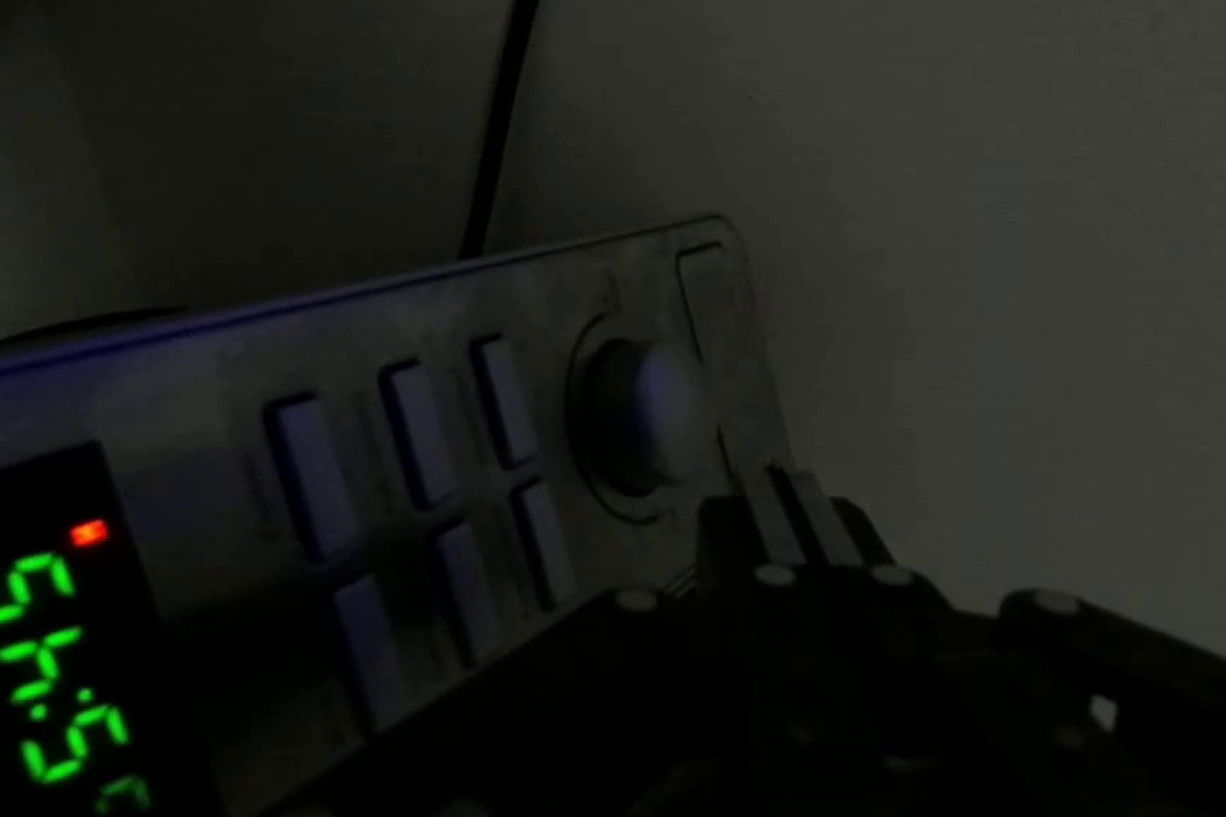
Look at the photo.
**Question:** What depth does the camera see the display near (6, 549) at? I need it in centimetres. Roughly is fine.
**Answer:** 11 centimetres.

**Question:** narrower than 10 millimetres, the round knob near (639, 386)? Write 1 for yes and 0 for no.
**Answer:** 0

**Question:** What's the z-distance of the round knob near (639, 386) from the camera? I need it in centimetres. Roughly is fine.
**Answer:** The depth is 20 centimetres.

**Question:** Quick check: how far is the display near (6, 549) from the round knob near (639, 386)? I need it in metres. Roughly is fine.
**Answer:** The distance is about 0.12 metres.

